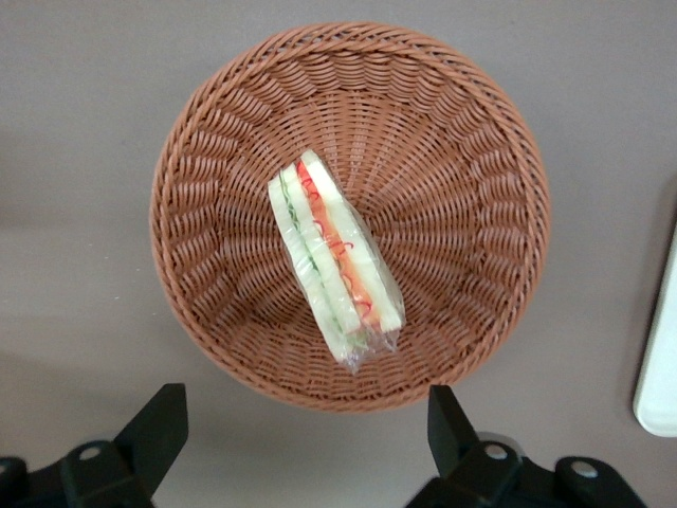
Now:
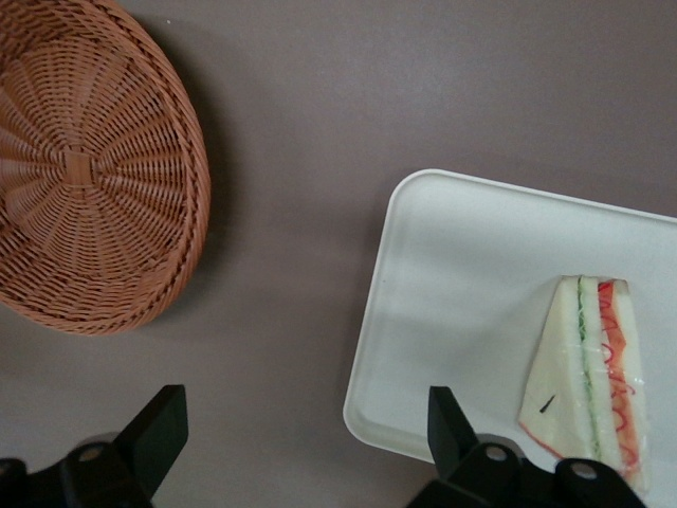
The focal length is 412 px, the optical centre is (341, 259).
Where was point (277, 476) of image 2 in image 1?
hidden
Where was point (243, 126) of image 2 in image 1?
hidden
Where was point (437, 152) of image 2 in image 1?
out of view
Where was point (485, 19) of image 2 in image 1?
out of view
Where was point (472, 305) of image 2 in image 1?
out of view
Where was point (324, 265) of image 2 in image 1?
[609, 273]
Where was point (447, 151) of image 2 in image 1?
out of view
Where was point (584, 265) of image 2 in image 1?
out of view
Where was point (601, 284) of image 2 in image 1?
out of view
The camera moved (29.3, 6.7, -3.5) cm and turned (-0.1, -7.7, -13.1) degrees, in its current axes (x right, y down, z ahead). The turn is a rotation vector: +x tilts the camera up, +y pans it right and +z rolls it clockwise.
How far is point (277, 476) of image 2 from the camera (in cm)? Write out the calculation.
Match in image 1: hidden, so can't triangulate
Depth ≈ 44.2 cm
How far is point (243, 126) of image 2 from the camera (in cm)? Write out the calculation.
Match in image 1: hidden, so can't triangulate
Depth ≈ 34.7 cm
